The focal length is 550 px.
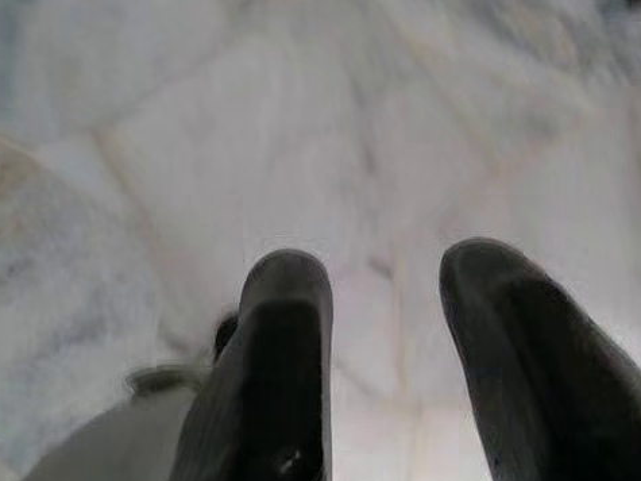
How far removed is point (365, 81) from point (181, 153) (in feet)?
0.786

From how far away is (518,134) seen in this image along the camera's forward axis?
0.662 metres

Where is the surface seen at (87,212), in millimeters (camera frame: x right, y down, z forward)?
(-281, -33, 662)

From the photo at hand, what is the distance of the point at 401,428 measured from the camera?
63.7 centimetres

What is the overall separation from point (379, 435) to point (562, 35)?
1.774ft

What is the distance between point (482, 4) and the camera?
680mm

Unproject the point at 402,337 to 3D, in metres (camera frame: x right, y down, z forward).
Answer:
(0.098, 0.115, 0.645)

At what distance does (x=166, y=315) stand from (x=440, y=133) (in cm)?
39.6

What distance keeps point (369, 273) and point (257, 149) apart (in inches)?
7.95

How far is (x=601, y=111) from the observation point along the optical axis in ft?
2.193

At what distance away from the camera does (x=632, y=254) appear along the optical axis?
2.139ft

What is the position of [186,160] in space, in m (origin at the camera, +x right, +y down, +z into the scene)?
(-0.161, -0.097, 0.664)

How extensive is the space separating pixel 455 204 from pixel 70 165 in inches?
18.43

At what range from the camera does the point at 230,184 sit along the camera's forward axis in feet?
2.170

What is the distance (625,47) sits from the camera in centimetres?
68.4

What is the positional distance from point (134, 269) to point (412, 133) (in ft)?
1.224

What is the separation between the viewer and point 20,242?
0.662 meters

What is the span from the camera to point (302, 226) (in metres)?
0.657
